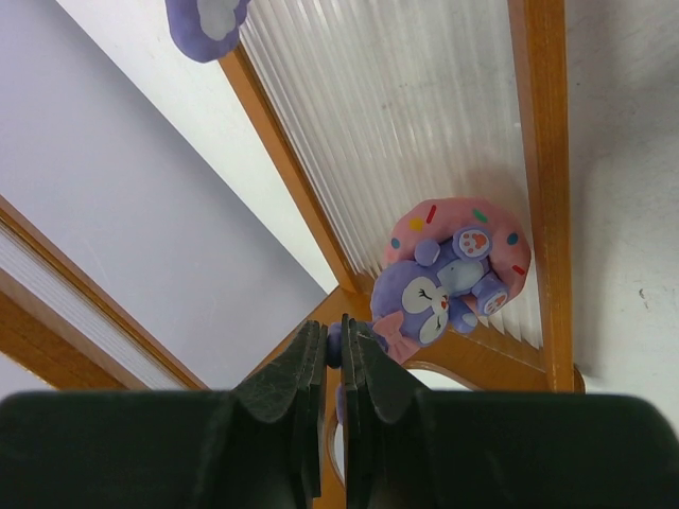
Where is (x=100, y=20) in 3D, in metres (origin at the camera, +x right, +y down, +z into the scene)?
(-0.227, -0.223, 0.396)

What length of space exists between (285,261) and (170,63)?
0.25 m

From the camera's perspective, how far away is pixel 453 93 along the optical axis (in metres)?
0.16

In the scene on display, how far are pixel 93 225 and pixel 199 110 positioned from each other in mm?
185

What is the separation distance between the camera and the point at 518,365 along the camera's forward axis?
24.8cm

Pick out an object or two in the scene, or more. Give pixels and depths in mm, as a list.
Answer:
- pink sprinkled donut (417, 225): 175 mm

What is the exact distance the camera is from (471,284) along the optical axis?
0.17 m

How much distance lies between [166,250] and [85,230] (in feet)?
0.27

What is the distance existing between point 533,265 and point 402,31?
122mm

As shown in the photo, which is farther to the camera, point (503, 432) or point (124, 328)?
point (124, 328)

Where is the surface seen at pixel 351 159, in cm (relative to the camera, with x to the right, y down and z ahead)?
(0.8, -5.5, 24.7)

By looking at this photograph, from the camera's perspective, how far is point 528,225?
0.598ft

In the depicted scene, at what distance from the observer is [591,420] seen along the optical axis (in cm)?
3.2

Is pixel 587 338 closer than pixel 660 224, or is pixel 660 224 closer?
pixel 660 224

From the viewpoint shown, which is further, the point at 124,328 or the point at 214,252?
the point at 214,252

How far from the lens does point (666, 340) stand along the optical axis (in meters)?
0.17

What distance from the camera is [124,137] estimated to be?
0.47 m

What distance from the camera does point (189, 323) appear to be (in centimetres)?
46.3
